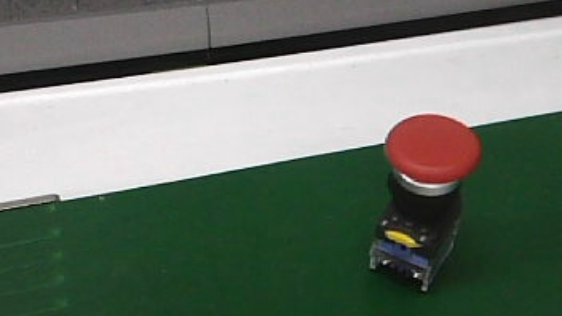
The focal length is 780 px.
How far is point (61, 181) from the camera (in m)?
0.513
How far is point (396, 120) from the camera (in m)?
0.549
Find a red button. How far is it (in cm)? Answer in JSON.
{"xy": [430, 146], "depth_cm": 30.7}
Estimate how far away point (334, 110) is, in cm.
55.5
